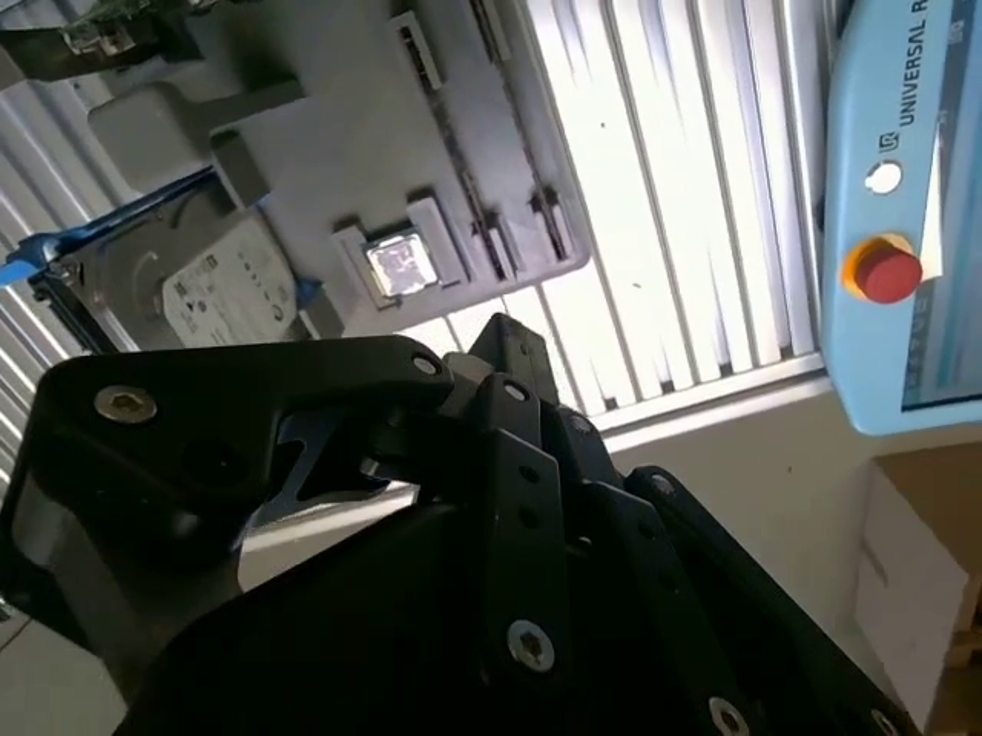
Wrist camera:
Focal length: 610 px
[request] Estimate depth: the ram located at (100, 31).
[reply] About 24.0 cm
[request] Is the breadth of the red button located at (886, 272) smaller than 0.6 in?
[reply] No
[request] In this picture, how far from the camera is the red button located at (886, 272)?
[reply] About 31.2 cm
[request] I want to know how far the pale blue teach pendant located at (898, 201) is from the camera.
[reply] About 31.2 cm
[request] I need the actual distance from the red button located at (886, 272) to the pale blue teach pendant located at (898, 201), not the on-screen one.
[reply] About 3.7 cm
